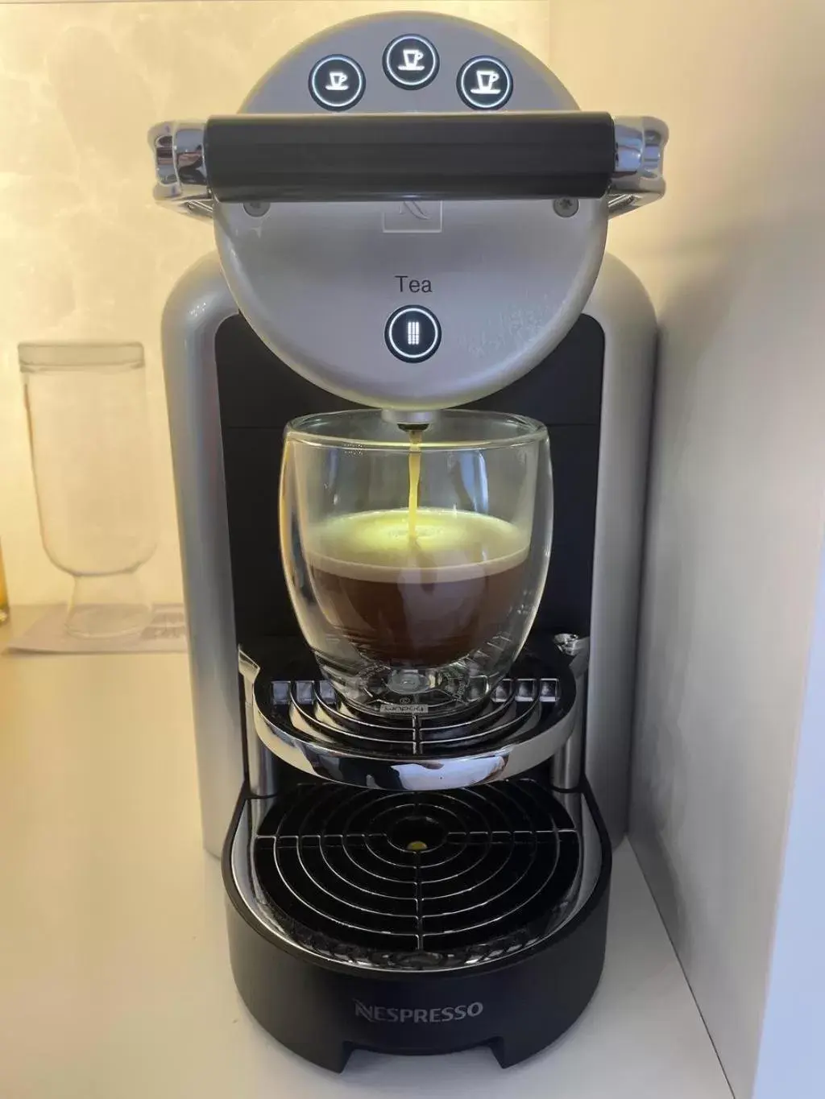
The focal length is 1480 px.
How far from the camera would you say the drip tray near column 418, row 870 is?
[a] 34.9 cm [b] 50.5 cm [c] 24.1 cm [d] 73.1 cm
b

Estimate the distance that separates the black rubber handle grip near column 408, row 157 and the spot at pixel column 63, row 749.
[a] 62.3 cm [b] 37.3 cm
b

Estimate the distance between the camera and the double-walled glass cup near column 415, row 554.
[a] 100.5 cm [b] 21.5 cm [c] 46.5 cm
c

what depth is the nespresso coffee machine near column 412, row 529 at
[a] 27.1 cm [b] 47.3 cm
b

